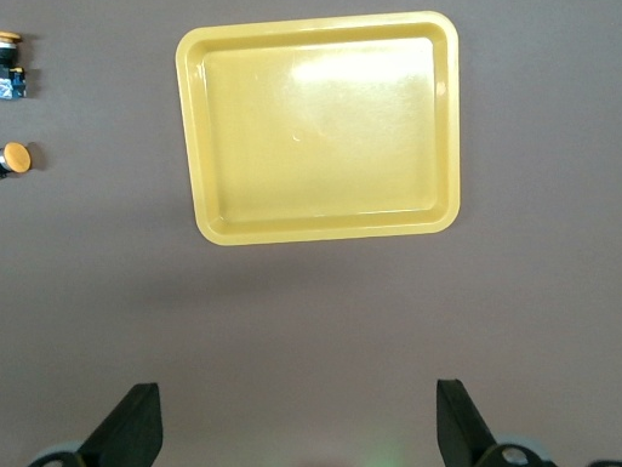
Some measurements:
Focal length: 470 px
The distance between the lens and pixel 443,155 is 22.6 inches.
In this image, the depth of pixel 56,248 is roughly 25.5 inches.
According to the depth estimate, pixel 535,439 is 26.7 inches from the camera.
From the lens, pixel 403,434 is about 27.1 inches away.
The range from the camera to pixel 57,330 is 26.7 inches.
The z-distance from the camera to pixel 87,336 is 26.7 inches.
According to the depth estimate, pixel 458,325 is 25.3 inches from the camera.
